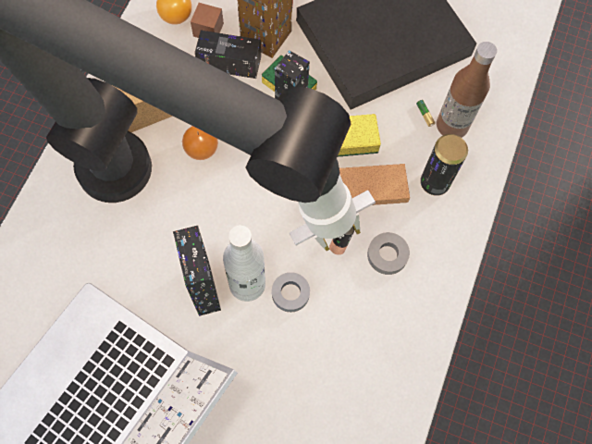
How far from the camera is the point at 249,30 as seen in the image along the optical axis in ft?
4.256

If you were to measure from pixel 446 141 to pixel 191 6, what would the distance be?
547mm

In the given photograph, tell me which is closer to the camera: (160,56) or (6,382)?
(160,56)

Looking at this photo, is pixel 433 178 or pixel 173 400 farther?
pixel 433 178

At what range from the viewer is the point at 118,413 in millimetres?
1094

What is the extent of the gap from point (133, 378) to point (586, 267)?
4.387 ft

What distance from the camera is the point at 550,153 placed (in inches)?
81.57

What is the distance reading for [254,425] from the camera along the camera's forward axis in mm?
1104

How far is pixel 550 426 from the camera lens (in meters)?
1.798

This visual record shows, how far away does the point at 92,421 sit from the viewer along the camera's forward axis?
1088mm

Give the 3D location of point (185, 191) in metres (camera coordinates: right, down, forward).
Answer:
(-0.190, -0.052, 1.240)

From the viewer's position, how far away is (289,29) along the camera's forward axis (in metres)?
1.345

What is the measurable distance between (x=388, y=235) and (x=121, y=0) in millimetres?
1431

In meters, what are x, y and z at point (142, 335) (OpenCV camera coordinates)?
(-0.241, 0.179, 1.137)

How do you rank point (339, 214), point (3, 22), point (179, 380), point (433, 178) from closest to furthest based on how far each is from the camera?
1. point (3, 22)
2. point (339, 214)
3. point (179, 380)
4. point (433, 178)

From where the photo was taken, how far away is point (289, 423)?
1106 millimetres

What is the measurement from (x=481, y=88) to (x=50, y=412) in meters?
0.834

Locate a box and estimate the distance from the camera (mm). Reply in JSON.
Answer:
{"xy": [383, 43], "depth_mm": 1307}
